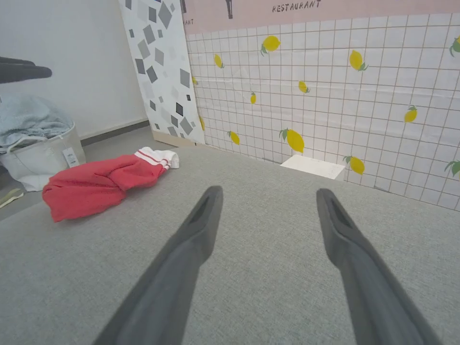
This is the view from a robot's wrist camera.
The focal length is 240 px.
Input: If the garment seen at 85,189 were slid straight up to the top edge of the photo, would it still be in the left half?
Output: yes
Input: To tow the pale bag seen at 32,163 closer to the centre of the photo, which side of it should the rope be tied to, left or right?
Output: right
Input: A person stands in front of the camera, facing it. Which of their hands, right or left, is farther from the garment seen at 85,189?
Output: left
